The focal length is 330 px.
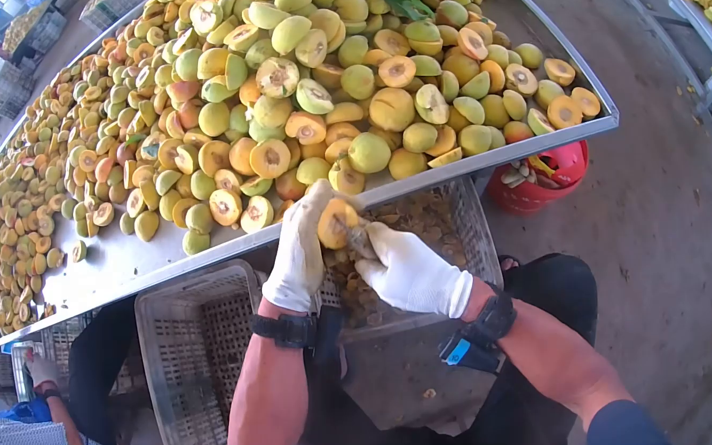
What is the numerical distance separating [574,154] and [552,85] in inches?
7.01

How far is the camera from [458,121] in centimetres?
46.7

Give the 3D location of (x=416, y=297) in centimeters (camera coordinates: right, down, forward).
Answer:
(6.0, 7.3, 31.3)

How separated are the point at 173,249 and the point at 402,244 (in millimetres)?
442

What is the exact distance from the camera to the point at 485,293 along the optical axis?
306mm

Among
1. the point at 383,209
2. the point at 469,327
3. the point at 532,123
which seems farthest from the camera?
the point at 383,209

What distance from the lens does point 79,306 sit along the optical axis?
54.1 cm

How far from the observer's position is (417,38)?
48.3 cm

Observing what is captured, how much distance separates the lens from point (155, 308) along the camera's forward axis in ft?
2.29

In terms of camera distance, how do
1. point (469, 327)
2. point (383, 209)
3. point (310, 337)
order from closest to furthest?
point (469, 327), point (310, 337), point (383, 209)

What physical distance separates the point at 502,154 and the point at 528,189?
0.33 metres

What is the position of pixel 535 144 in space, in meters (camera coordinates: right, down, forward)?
(0.255, -0.113, 0.406)

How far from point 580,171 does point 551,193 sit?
0.357ft

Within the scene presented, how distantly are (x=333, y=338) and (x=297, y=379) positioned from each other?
0.07m

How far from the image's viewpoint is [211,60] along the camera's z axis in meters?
0.46

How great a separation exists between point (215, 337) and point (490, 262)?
0.78m

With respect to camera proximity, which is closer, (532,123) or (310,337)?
(310,337)

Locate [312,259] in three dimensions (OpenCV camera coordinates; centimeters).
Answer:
(-4.5, 3.8, 33.7)

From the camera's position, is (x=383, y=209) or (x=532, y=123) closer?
(x=532, y=123)

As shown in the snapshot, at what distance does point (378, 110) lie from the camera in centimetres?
45.4

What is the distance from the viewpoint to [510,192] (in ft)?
2.35

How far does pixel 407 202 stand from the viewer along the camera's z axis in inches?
32.10
